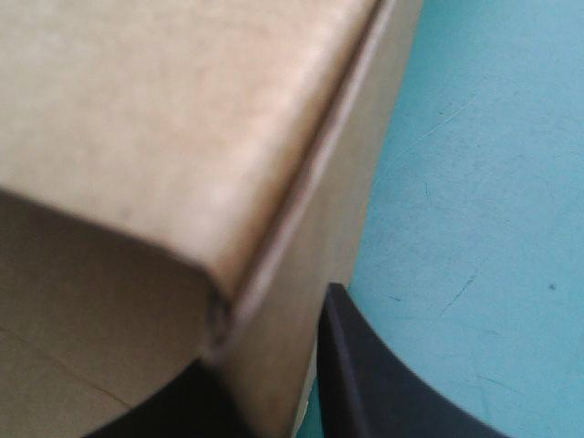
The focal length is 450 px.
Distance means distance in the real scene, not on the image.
dist the point at (541, 380) to the point at (558, 113)? Round it. Reply in plain English. Answer: 6 in
what depth is the point at (558, 113) at
Round it. Reply in plain English. Answer: It's 10 in away.
The point at (471, 78) is how far from the camera? Round it. Reply in plain English. Answer: It's roughly 11 in from the lens.
Need the farther of the point at (531, 95) and the point at (451, 260) from the camera. Reply in plain English. Answer: That's the point at (531, 95).
how far is the point at (537, 111) from the point at (525, 391) in real life
Round it. Reply in plain English. Answer: The distance is about 6 in.
distance from camera to the point at (537, 111)? Round it. Reply in plain English. Answer: About 10 in from the camera.
The point at (525, 391) — depth? Round it. Reply in plain English. Answer: Roughly 8 in from the viewpoint.
